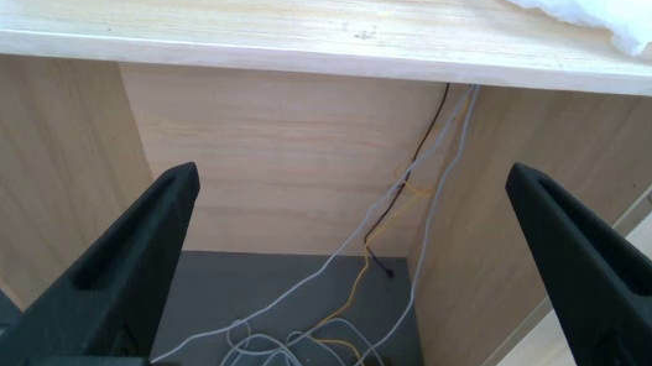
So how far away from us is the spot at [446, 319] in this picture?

962mm

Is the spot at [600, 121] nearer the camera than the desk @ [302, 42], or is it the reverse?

the desk @ [302, 42]

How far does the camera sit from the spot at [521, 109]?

692mm

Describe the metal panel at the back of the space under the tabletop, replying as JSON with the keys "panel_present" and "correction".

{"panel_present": true, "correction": "The back panel looks like light wood, not metal."}

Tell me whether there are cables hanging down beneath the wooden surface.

Yes, several cables hang down beneath the wooden surface.

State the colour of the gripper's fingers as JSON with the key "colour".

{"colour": "black"}

